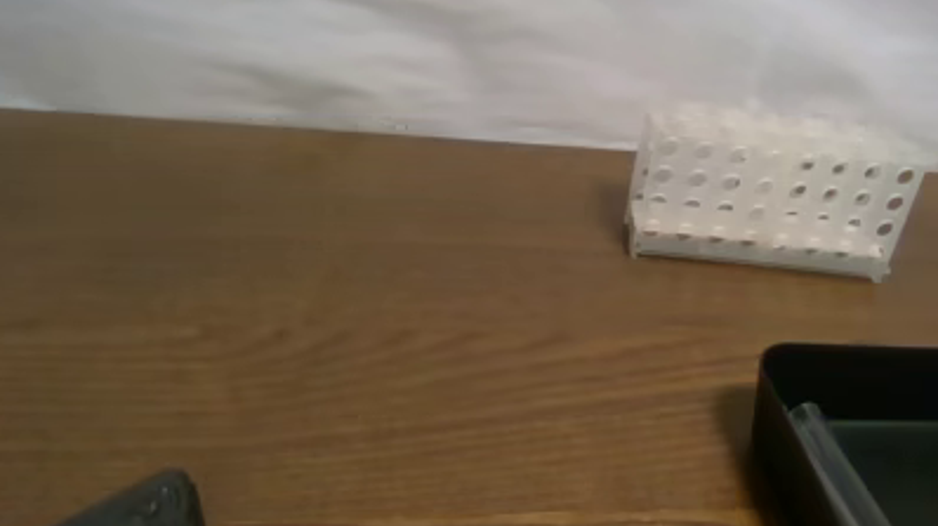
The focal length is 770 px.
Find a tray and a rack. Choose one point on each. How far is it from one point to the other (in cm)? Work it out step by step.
Tray: at (778, 430), depth: about 33.3 cm
Rack: at (774, 192), depth: about 48.9 cm
Gap in the image plane: about 12.0 cm
Depth gap = 48.9 - 33.3 = 15.6 cm
Total distance = sqrt(gap in the image plane^2 + depth gap^2) = sqrt(12.0^2 + 15.6^2) = 19.7 cm
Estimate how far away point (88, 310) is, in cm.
39.1
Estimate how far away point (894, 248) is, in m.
0.572
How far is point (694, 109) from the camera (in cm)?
49.9
